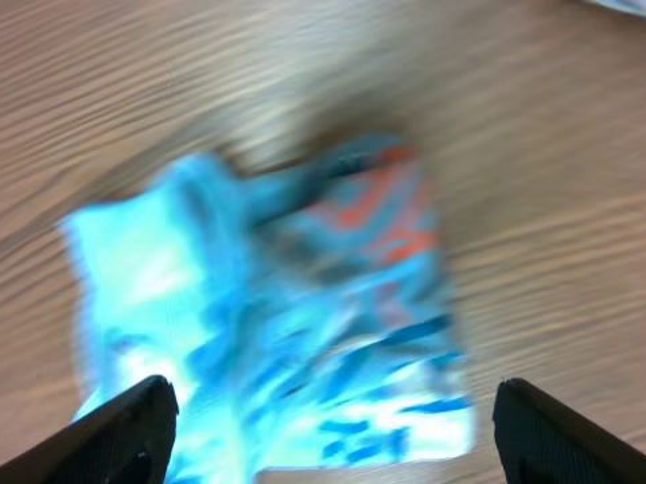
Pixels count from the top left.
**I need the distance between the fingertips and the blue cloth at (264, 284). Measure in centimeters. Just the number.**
14.9

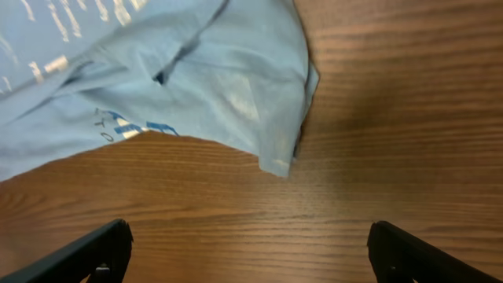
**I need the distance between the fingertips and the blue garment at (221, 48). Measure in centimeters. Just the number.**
17.1

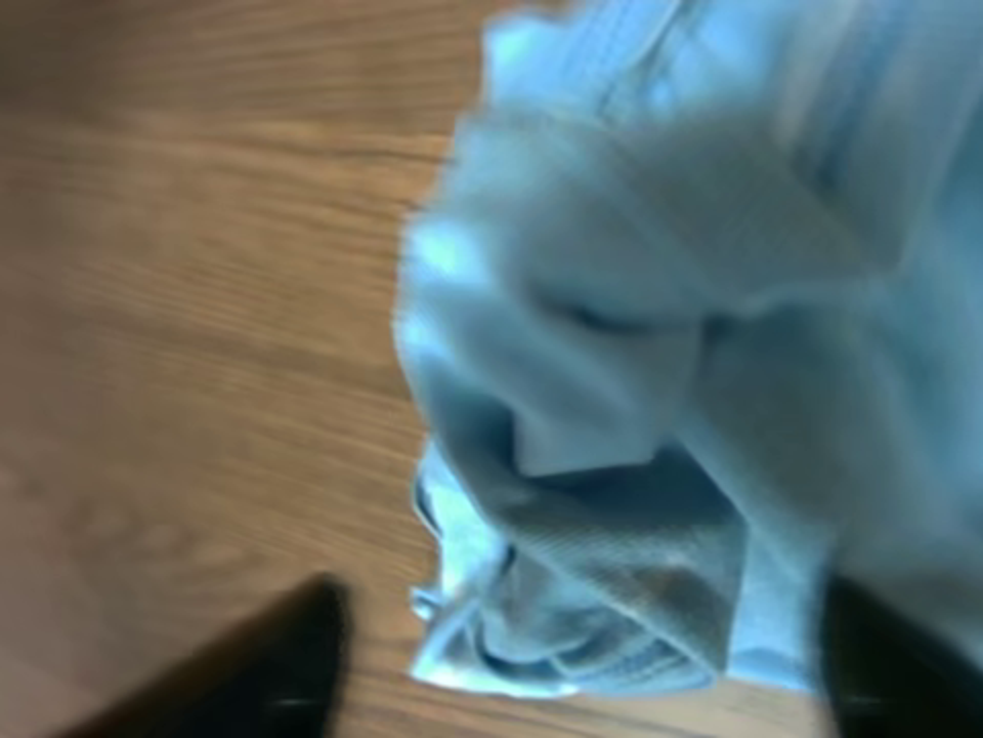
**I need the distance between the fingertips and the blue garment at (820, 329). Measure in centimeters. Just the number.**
7.5

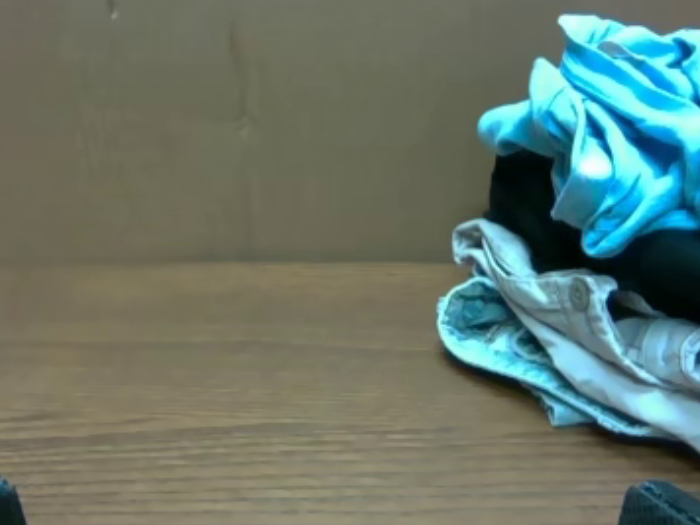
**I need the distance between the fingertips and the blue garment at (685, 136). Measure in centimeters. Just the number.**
30.6

